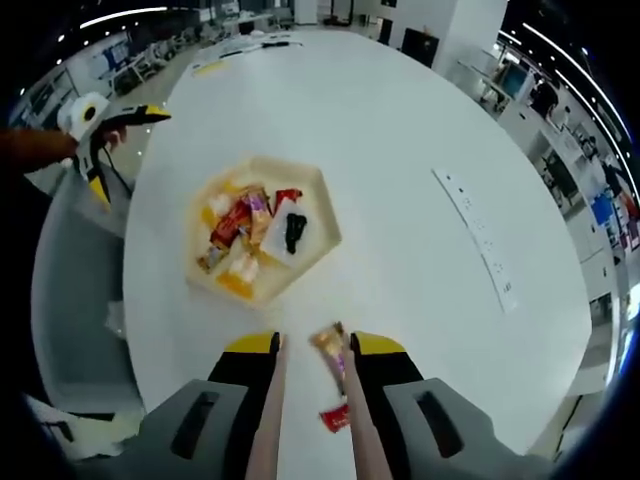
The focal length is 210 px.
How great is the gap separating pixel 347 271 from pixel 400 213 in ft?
0.409

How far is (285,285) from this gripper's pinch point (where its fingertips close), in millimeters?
113

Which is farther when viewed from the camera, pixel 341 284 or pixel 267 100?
pixel 267 100

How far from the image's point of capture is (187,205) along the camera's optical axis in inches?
11.48

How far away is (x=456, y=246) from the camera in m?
0.281

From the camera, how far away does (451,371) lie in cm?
20.3

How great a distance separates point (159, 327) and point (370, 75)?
0.850 metres

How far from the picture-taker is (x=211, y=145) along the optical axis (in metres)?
0.352

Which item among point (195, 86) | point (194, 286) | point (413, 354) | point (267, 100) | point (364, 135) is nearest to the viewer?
point (413, 354)

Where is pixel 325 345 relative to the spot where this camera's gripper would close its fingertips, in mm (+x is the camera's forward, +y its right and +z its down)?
(92, -2, 62)

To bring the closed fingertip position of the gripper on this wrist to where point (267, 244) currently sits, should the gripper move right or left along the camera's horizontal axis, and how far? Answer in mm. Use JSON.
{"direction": "left", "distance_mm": 67}

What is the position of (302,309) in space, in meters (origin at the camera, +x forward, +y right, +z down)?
(0.238, -0.017, 0.078)

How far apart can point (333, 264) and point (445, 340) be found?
0.186 m

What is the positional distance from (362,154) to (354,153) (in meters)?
0.015

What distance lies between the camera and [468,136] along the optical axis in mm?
427

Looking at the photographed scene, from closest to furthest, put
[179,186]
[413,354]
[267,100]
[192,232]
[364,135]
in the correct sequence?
1. [413,354]
2. [192,232]
3. [179,186]
4. [364,135]
5. [267,100]

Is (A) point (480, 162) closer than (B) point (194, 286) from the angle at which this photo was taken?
No

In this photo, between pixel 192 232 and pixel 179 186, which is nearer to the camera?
pixel 192 232

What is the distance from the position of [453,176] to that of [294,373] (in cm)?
43.0

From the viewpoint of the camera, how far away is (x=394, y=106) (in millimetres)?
443

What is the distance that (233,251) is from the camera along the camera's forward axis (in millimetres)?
256

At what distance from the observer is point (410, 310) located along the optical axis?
240 millimetres

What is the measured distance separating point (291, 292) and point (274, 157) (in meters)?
0.227

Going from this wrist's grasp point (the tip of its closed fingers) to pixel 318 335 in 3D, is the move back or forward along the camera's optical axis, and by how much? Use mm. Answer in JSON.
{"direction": "forward", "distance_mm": 97}

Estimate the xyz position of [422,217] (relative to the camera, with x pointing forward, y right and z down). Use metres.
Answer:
(0.299, 0.163, -0.038)

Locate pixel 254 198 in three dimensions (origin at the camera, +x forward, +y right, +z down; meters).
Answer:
(0.248, -0.076, -0.053)

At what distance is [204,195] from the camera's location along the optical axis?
275 millimetres
